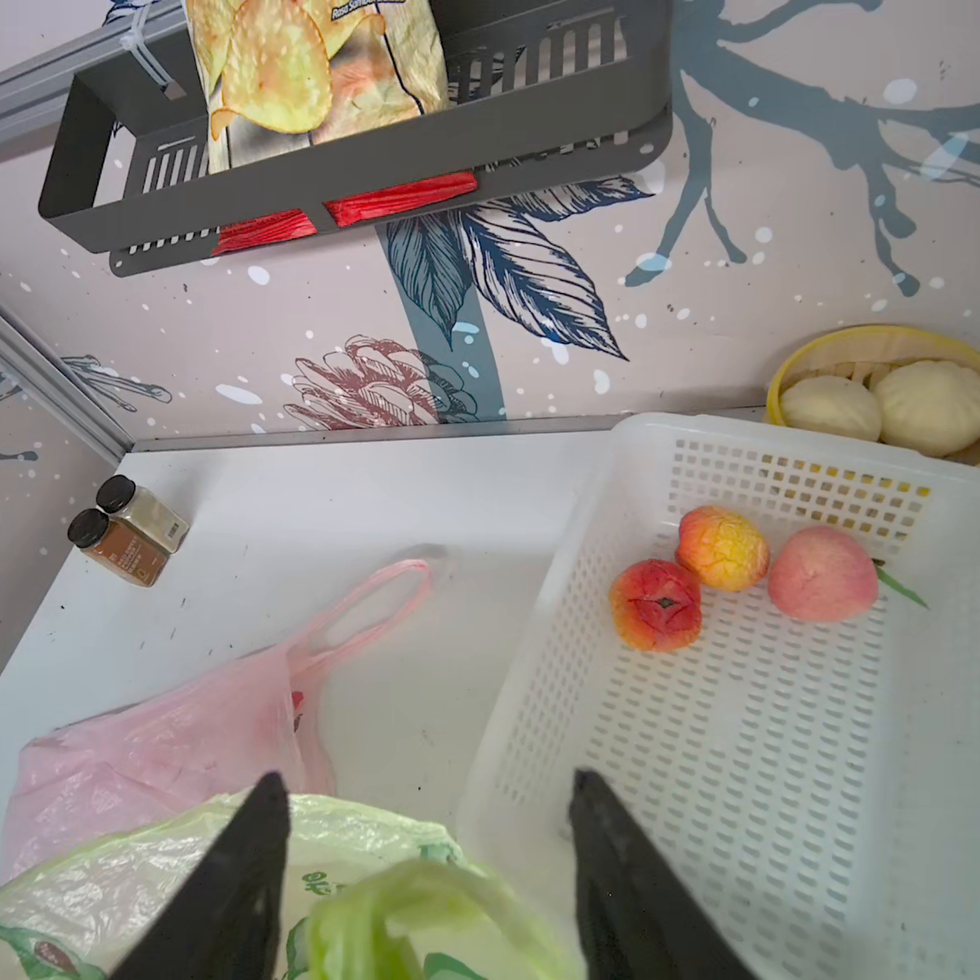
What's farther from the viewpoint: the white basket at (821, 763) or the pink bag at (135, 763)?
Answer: It would be the pink bag.
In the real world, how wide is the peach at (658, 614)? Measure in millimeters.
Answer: I'd put it at 65 millimeters.
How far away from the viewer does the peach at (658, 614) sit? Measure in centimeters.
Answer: It's 40.8 centimeters away.
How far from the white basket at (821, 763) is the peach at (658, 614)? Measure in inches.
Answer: Looks like 5.4 inches.
